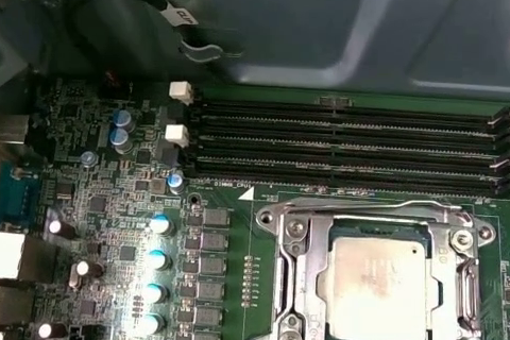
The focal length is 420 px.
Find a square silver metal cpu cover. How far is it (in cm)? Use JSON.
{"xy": [372, 288], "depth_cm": 16.9}
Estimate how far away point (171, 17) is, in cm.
15.8
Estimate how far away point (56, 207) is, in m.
0.19
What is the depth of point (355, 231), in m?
0.18
